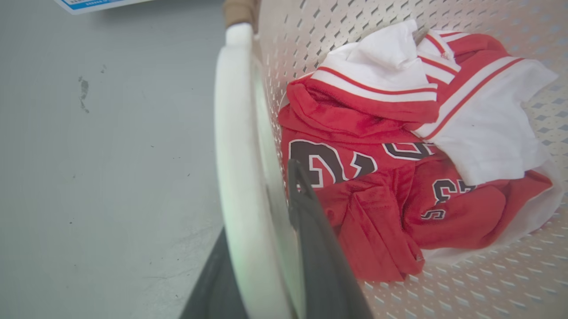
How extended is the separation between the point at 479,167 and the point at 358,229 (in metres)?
0.123

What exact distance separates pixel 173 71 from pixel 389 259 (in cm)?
26.8

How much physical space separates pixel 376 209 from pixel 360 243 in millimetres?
34

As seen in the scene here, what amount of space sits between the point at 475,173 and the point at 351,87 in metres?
0.134

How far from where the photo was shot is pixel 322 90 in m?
0.216

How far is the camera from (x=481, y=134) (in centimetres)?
19.1

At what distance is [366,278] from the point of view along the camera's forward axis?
0.596 ft

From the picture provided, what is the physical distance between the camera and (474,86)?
0.189m

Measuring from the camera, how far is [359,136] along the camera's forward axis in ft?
0.671

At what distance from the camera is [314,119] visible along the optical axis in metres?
0.206

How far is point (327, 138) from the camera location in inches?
8.17

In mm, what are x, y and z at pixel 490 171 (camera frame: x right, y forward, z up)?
(187, 188, -17)

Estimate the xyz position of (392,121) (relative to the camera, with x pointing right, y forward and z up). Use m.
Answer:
(0.105, 0.207, 0.030)

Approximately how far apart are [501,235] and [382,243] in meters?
0.119

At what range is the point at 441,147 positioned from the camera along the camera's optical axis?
0.642 ft

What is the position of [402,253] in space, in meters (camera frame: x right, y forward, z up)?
(0.104, 0.186, -0.087)

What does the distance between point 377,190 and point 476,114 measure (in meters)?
0.112

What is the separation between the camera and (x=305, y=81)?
0.215m
